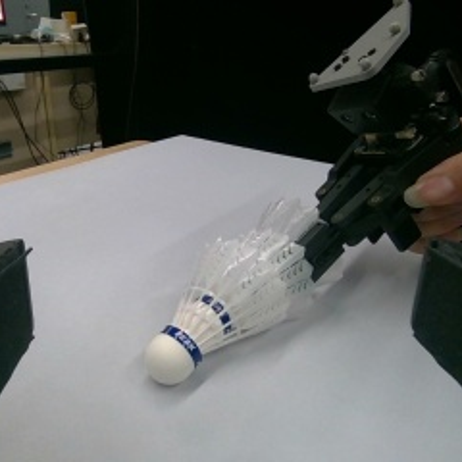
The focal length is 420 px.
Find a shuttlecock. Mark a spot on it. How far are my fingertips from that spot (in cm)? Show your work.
Where the fingertips would meet: at (211, 258), depth ≈ 11.4 cm
Shuttlecock: at (251, 285), depth ≈ 23.7 cm
Forward = object depth - fingertip depth = 23.7 - 11.4 = 12.3 cm
Right of the fingertips ≈ 3.3 cm
Down from the fingertips ≈ 2.4 cm
Straight-line distance = √(forward² + right² + down²) = √(12.3² + 3.3² + 2.4²) = 13.0 cm
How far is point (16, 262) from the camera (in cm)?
8.3
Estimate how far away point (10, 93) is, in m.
1.52
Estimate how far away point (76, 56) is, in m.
1.34
